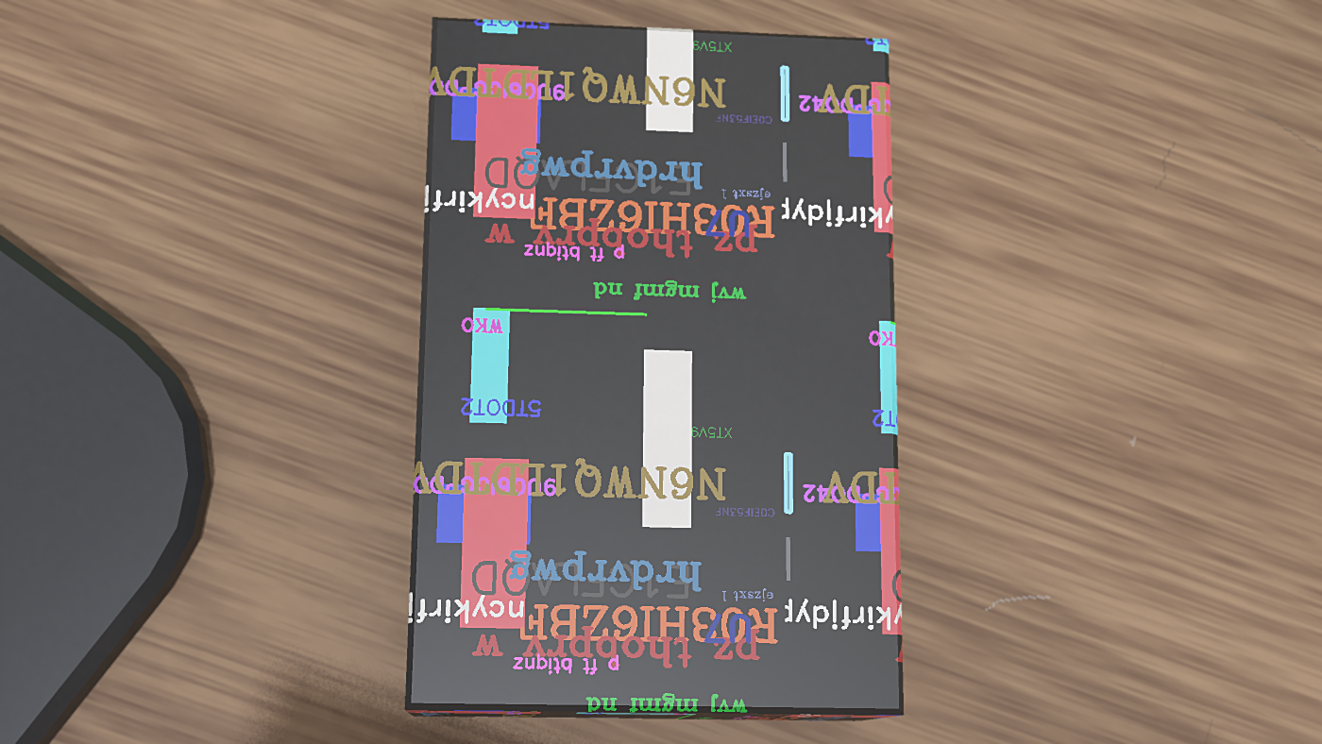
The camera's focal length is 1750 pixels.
<question>Where along the depth axis is the box at pixel (655, 378), counting from the camera, in millimetres? Digits only.</question>
<answer>233</answer>
<question>What depth would a depth sensor at the camera report for the point at (97, 505), in millimetres? Digits only.</question>
<answer>241</answer>
<question>Depth estimate for the point at (276, 535), please. Measure in millimetres. Digits only.</question>
<answer>252</answer>
<question>How far into the scene is the point at (518, 731), counting from the camera, in millimetres? Digits only.</question>
<answer>250</answer>
<question>depth from camera for the point at (399, 469)
Measure in millimetres. Digits only.</question>
<answer>256</answer>
